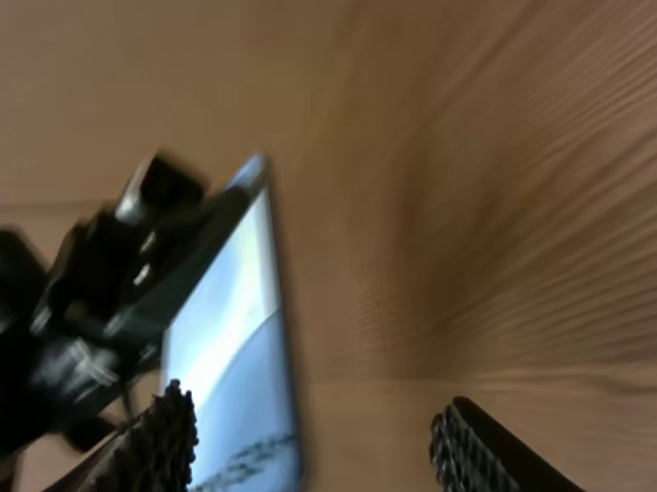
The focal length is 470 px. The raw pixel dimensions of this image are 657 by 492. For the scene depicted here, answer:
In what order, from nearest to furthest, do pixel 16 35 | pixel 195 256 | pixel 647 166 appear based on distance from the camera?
pixel 195 256, pixel 647 166, pixel 16 35

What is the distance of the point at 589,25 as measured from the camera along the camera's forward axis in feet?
0.805

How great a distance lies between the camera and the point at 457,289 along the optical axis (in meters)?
0.387

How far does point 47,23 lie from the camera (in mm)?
436

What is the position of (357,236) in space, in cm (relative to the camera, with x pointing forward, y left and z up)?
(56.9, -3.5, 1.1)

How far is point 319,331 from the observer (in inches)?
29.87

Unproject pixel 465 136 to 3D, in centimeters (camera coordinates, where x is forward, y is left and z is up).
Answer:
(35.2, -10.4, 8.3)

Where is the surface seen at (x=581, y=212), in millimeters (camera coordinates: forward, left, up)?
(263, -144, 19)

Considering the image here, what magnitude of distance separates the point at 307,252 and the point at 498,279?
466 mm

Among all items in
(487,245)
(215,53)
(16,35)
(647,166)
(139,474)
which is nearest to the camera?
(139,474)

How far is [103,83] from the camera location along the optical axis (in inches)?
20.96

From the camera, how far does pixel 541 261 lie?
0.968 feet

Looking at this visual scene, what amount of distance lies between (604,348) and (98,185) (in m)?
0.777

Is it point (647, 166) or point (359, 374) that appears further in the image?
point (359, 374)

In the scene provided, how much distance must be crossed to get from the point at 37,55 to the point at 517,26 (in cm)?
45.6

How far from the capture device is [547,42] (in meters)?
0.271

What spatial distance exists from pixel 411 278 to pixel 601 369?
0.210m

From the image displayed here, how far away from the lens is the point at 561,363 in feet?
0.950

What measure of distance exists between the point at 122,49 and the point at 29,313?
0.343 m

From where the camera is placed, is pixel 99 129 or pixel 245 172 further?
pixel 99 129

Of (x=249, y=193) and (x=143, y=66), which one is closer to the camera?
(x=249, y=193)

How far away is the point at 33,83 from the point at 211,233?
17.97 inches

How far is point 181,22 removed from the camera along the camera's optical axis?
46.4 centimetres
